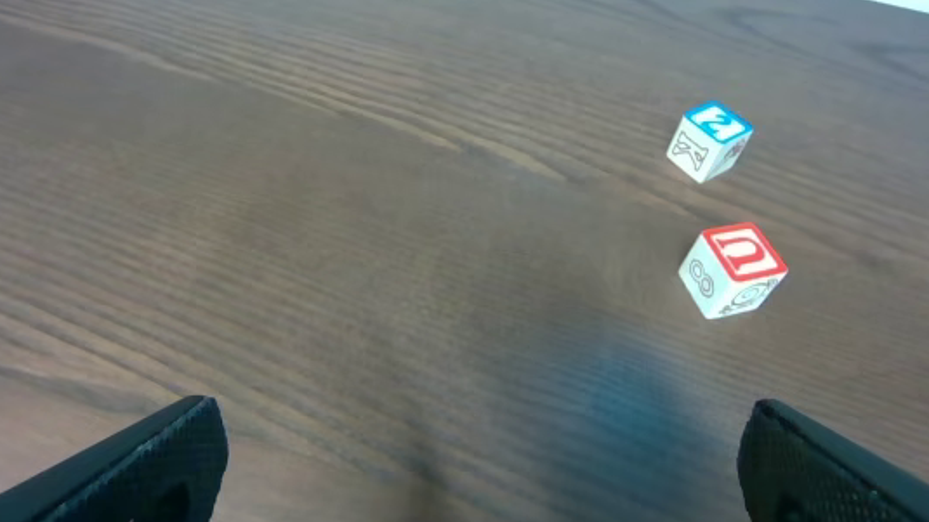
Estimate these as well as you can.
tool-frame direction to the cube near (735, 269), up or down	down
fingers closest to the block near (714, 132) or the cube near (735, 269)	the cube
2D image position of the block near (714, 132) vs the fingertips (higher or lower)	higher
